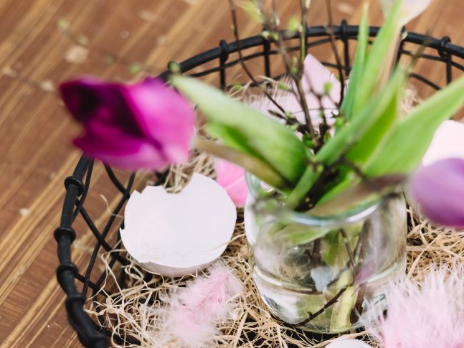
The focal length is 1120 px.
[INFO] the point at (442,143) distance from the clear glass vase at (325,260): 0.108 m
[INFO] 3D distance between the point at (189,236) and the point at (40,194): 0.097 m
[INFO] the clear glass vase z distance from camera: 0.478 m
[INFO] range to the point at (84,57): 0.649 m
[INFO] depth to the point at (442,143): 0.550 m
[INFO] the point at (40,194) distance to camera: 0.591 m
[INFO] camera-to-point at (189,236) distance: 0.547 m
